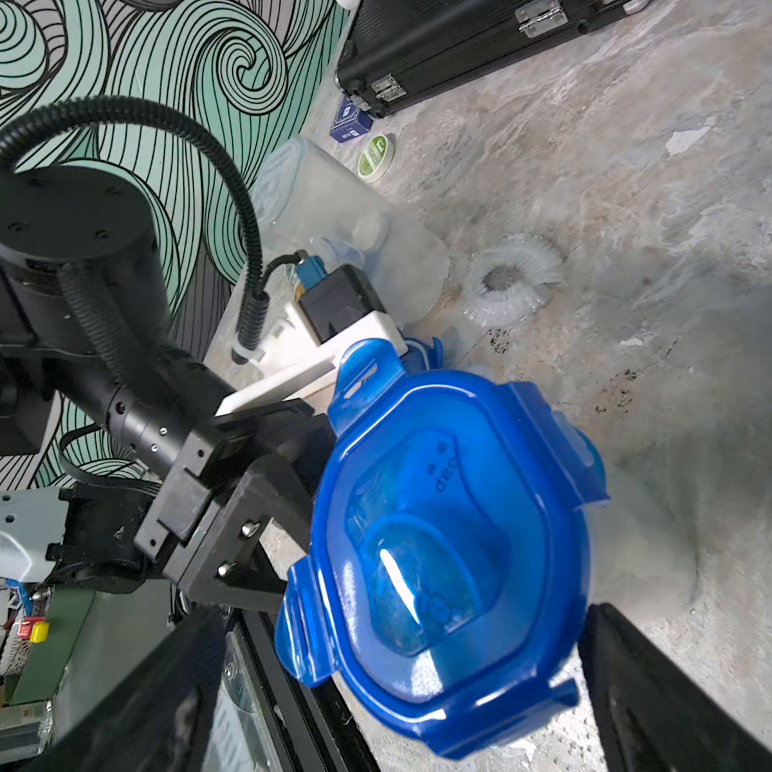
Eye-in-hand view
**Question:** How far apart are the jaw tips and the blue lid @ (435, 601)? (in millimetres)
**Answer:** ~12 millimetres

